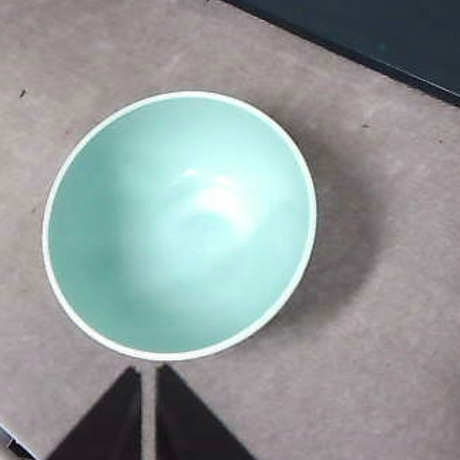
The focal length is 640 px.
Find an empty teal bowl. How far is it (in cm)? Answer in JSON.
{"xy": [177, 220], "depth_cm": 33.0}
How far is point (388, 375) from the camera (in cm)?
28.0
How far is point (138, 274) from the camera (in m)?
0.32
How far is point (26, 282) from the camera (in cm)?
35.1
